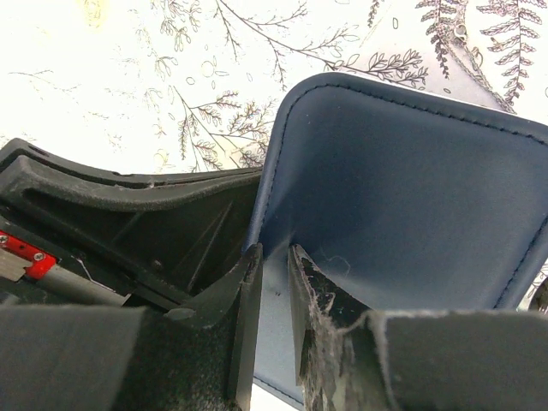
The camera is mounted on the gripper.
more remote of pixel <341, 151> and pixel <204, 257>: pixel <204, 257>
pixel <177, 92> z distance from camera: 0.206 metres
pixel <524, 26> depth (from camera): 0.136 metres
